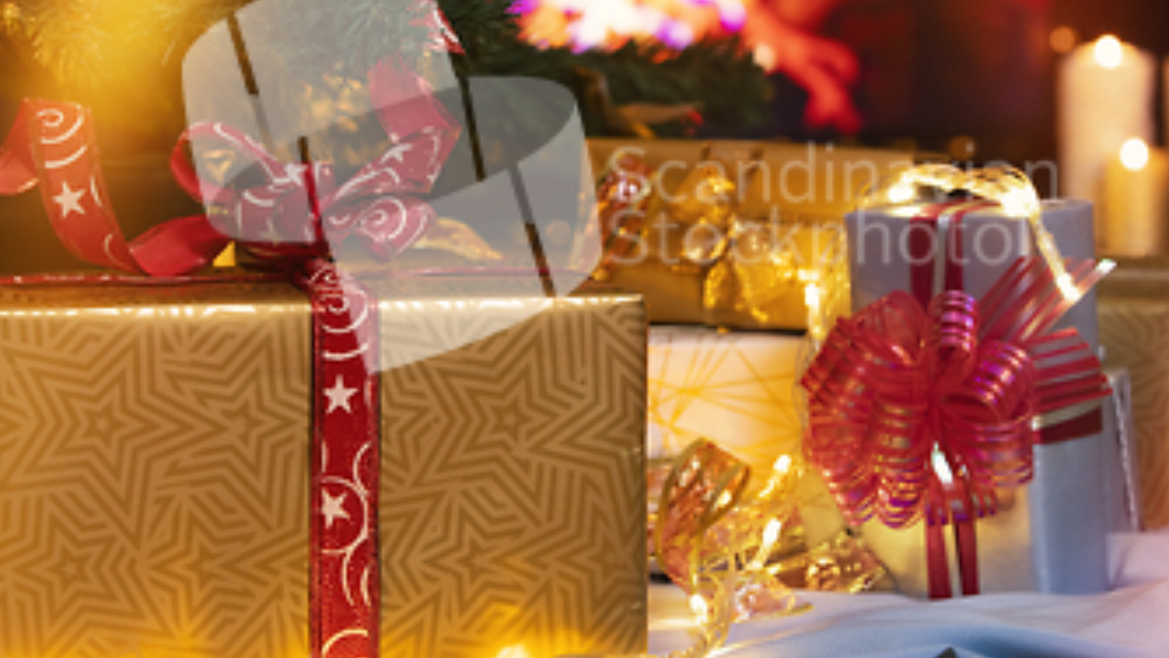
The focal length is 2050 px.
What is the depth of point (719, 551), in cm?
81.8
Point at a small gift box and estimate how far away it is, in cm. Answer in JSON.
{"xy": [239, 502], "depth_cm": 72.3}
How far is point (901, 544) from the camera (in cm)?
84.5
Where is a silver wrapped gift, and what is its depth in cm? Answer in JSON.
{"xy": [1065, 439], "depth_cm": 83.4}
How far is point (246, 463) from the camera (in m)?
0.72
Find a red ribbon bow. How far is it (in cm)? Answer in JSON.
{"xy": [302, 250], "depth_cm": 77.0}
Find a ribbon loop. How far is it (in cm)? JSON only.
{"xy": [946, 400], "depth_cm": 81.0}
